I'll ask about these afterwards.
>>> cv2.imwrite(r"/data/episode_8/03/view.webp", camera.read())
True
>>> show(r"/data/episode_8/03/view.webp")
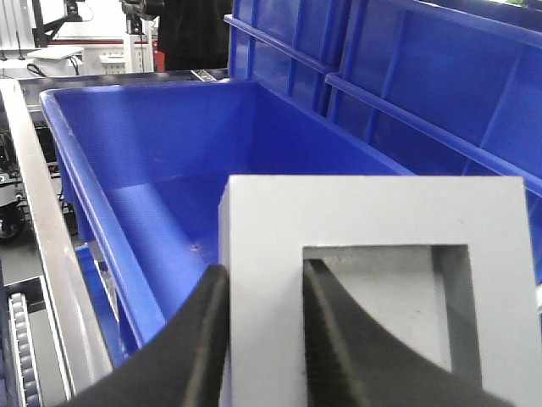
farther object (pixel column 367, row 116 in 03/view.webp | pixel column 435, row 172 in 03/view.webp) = pixel column 367, row 116 in 03/view.webp
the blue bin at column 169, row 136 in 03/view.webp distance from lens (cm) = 66.9
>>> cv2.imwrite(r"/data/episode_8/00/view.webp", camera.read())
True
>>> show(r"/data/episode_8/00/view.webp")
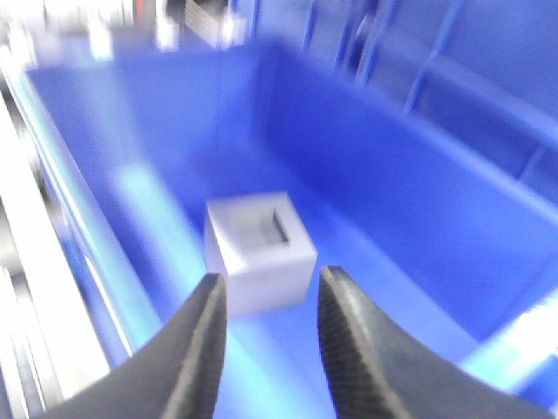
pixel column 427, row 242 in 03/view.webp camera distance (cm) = 11.0
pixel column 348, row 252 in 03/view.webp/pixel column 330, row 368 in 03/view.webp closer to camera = pixel column 330, row 368 in 03/view.webp
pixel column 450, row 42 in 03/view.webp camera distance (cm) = 58.4
